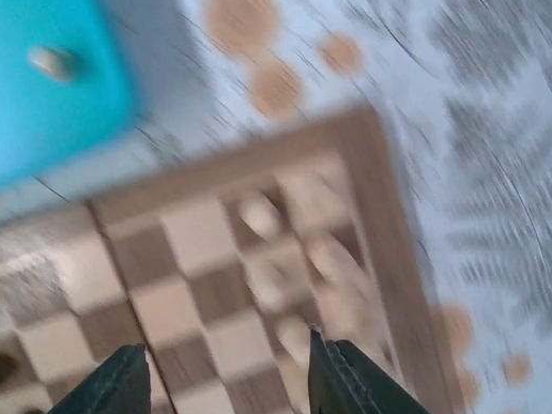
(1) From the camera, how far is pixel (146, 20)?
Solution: 22.4 cm.
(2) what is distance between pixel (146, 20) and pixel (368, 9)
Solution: 11.4 cm.
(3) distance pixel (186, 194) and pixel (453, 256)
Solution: 15.9 cm.
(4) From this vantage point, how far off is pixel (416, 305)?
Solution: 25.0 cm.
